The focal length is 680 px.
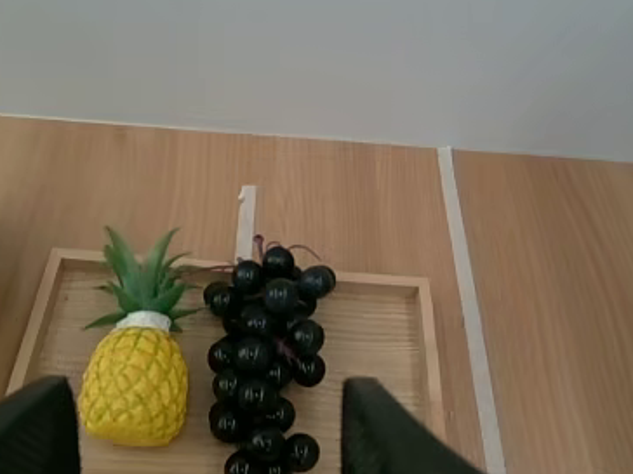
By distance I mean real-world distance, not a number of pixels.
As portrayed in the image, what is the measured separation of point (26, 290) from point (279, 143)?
232 millimetres

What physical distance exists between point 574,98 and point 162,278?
352mm

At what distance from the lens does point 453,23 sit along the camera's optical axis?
1.588ft

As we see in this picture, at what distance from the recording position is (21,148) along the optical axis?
53.6 cm

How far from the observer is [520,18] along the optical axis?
0.481 meters

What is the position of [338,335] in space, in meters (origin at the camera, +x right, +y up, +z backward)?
(0.014, -0.066, -0.453)

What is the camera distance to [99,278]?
1.509ft

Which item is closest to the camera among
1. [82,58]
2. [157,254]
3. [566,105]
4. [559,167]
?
[157,254]

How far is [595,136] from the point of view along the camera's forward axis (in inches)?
22.52

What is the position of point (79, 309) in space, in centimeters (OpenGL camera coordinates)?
(-15.9, -4.9, -44.4)

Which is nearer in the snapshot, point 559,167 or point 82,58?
point 82,58

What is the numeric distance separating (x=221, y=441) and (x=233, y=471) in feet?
0.064

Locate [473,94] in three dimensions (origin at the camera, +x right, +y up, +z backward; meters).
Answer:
(0.124, 0.113, -0.537)

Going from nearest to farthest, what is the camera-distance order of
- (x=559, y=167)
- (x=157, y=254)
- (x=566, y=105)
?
1. (x=157, y=254)
2. (x=566, y=105)
3. (x=559, y=167)

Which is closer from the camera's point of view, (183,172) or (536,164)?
(183,172)

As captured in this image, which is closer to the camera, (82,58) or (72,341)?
(72,341)

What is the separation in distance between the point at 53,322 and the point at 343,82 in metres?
0.278

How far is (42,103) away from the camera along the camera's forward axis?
1.783 ft

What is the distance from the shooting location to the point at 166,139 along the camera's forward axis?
0.557m

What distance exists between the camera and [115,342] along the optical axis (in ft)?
1.235

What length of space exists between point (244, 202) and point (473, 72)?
20.3 cm

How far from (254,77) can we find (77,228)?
0.178 m

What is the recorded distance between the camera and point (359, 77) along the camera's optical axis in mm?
524
